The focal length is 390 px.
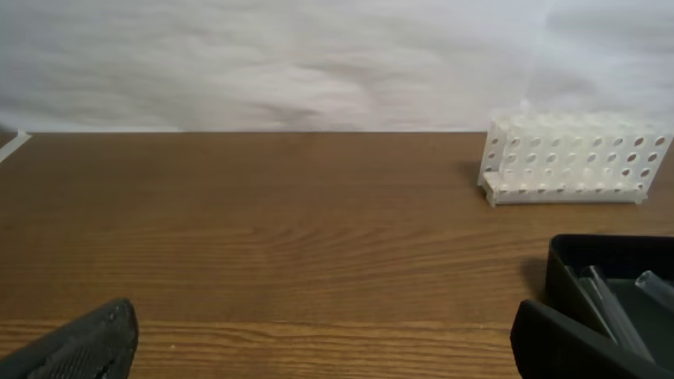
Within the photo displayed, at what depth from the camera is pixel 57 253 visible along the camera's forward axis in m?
0.378

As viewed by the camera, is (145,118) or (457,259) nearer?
(457,259)

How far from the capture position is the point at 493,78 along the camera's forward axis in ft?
1.965

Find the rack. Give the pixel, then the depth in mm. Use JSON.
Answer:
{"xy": [573, 159], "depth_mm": 439}

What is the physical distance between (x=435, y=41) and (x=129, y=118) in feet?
1.686

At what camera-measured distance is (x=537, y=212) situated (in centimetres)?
44.6

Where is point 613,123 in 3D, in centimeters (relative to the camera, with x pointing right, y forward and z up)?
(30.6, 43.5, 7.3)

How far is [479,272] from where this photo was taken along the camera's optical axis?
1.192ft

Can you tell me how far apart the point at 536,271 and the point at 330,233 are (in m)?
0.200

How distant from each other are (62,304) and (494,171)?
465 millimetres

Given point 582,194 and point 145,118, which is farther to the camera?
point 145,118

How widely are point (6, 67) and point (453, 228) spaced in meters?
0.725

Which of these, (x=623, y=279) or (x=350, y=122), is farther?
(x=350, y=122)

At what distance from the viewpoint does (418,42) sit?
57.4cm

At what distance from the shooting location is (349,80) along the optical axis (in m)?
0.604

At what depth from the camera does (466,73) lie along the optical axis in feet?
1.953

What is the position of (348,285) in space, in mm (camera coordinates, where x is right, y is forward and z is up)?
(10, 347, -85)

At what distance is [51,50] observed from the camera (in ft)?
1.908
